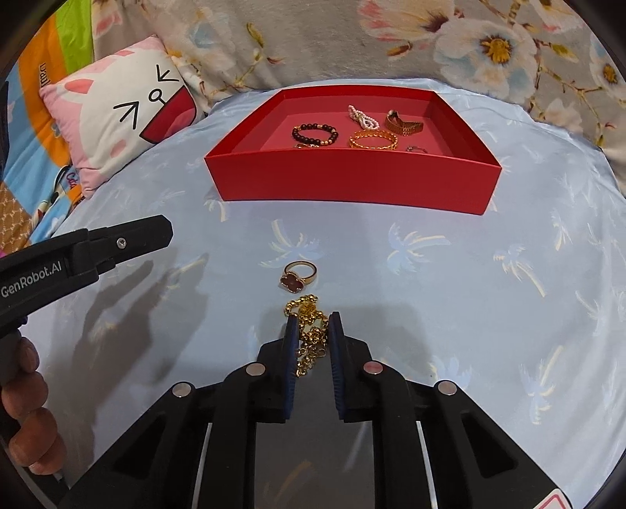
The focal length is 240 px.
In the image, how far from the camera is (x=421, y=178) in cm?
15.9

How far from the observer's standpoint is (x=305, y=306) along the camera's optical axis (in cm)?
13.4

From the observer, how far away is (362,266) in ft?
0.497

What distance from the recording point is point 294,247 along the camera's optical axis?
168mm

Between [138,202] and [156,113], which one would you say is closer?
[138,202]

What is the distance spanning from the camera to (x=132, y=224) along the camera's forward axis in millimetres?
96

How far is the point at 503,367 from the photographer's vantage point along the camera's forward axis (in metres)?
0.096

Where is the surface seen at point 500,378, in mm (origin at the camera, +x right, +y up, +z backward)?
(102, -63, -93)

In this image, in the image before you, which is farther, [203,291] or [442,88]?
[442,88]

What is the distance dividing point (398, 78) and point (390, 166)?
1.238 ft

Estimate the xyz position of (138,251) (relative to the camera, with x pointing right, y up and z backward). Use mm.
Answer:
(-90, 6, -100)

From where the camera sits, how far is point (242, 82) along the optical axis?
0.443 m

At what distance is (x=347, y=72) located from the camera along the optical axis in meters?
0.383

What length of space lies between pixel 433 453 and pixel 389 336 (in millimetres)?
74

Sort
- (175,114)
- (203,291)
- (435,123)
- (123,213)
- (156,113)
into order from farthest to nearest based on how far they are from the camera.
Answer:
(175,114) > (156,113) > (435,123) > (123,213) > (203,291)

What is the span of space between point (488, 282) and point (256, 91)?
0.576 metres

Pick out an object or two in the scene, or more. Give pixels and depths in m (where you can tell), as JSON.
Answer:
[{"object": "red tray", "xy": [352, 180], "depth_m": 0.174}, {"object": "tangled gold chain", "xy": [310, 333]}, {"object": "pale blue bedsheet", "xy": [450, 274], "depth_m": 0.140}, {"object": "gold ring", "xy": [299, 275]}, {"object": "cartoon pillow", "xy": [117, 128]}]

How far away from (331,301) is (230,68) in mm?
588
